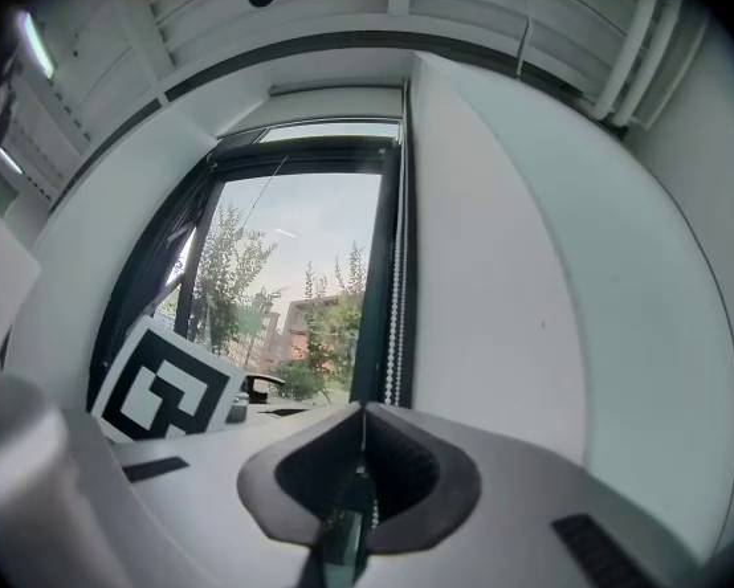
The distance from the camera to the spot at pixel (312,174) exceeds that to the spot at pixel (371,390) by 34.1 cm.
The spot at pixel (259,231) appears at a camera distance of 58.4 cm.
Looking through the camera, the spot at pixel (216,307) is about 53.9 cm away.
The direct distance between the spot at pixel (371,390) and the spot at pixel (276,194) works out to 66.7 cm.
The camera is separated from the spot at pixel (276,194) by 60.9 cm.
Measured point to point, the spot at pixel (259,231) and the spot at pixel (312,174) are 25.7 cm apart.
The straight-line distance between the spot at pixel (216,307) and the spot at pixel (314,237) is 38.0 cm.
